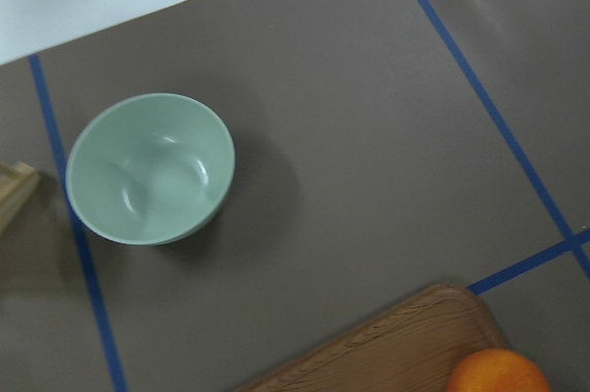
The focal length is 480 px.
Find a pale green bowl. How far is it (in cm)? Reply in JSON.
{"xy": [151, 167], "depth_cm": 44.3}
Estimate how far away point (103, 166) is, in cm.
42.0
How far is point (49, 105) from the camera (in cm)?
48.1
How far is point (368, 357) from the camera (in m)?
0.39
